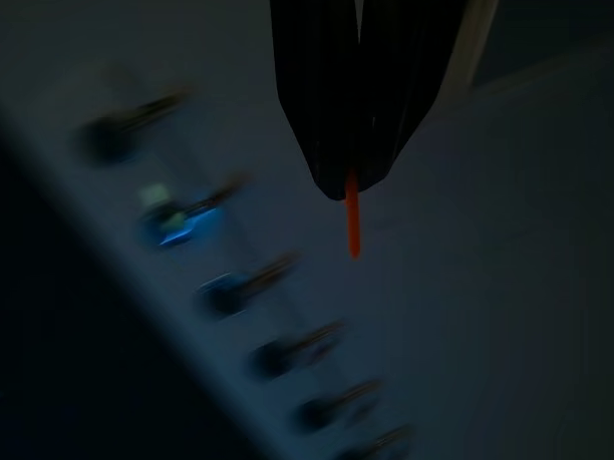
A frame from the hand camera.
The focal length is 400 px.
> Which is nearer to the camera, would you say: the point at (231, 173) or the point at (228, 417)?
[a] the point at (228, 417) [b] the point at (231, 173)
b
> Is the point at (214, 345) less than 30 centimeters away from where the picture was taken?
[a] No [b] Yes
b
> Please tell me the depth of the point at (228, 360) as seen from the camera.
[a] 24.3 centimeters [b] 50.8 centimeters
a
> Estimate the camera's range to the point at (226, 272).
[a] 10.2 centimeters [b] 6.9 centimeters [c] 15.2 centimeters [d] 22.4 centimeters
d
> what depth is the point at (344, 360) at
[a] 24.6 centimeters [b] 13.7 centimeters [c] 4.3 centimeters [d] 7.7 centimeters
a
> what is distance between the point at (270, 369) and the point at (344, 360)
[a] 11.4 centimeters [b] 4.6 centimeters [c] 7.3 centimeters
b
> Estimate the distance from the camera to the point at (270, 369).
[a] 73.5 centimeters [b] 42.4 centimeters [c] 24.5 centimeters [d] 127.3 centimeters
c
